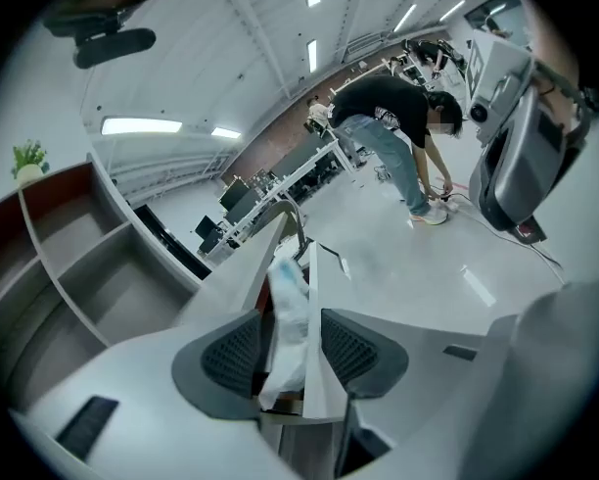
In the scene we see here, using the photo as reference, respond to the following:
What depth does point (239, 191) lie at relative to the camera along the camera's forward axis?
2243 mm

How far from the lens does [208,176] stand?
427.4 centimetres

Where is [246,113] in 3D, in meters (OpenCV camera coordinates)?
(-1.390, -3.313, 2.984)

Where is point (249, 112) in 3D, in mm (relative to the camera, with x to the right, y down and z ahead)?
(-1330, -3383, 3026)

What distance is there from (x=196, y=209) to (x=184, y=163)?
1.29 meters

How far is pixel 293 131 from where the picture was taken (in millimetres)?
3872

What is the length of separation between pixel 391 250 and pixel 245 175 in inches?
192.93

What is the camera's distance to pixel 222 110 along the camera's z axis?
7.518ft

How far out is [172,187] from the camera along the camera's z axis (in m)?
2.92

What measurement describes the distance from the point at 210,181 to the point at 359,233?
5.16 m

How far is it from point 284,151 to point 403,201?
161.44 inches

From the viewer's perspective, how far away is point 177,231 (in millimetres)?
2828

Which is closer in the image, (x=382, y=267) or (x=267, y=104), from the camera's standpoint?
(x=382, y=267)

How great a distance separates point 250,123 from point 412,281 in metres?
5.19

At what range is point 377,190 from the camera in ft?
5.29

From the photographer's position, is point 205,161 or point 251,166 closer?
point 205,161

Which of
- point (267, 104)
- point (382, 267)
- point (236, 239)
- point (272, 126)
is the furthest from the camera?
point (272, 126)

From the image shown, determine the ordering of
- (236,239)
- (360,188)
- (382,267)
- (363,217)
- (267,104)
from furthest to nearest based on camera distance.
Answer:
(267,104) > (236,239) > (360,188) > (363,217) > (382,267)

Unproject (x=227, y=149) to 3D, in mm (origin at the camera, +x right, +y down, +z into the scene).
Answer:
(-2229, -2808, 3848)

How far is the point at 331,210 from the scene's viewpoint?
2182 millimetres

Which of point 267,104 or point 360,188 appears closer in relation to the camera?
point 360,188

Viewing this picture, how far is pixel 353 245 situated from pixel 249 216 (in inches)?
72.30

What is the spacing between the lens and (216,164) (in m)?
4.03
